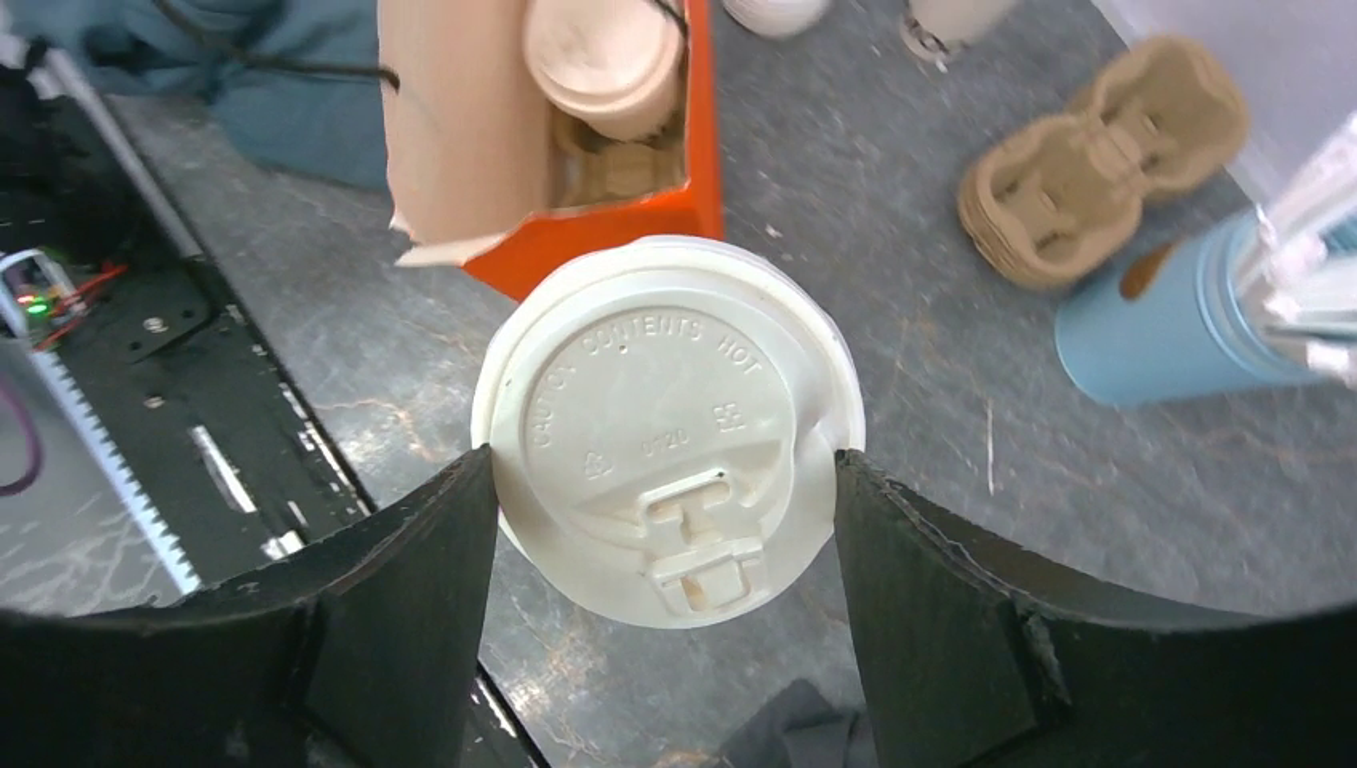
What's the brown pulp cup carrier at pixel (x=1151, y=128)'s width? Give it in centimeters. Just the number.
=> 8.7
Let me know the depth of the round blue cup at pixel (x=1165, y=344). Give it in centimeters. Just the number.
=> 43.4
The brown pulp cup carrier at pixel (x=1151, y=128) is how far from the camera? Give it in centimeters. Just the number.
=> 52.8
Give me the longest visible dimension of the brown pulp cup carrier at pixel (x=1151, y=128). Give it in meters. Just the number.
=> 0.222
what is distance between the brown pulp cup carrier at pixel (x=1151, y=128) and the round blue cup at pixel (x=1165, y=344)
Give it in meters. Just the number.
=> 0.204
